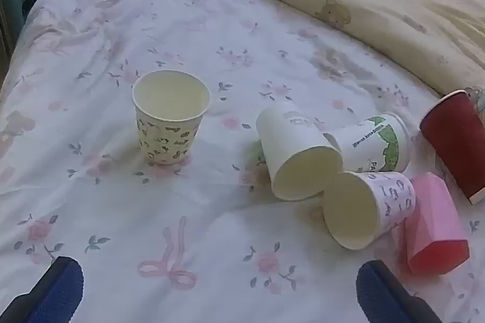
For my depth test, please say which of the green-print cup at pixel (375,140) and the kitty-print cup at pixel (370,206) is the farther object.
green-print cup

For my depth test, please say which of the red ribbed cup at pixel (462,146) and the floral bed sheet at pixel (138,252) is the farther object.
red ribbed cup

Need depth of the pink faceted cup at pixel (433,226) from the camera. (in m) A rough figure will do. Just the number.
0.24

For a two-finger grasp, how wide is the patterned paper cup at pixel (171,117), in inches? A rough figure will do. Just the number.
2

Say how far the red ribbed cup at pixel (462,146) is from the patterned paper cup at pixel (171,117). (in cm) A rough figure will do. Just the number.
34

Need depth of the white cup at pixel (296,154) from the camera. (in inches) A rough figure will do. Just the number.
10

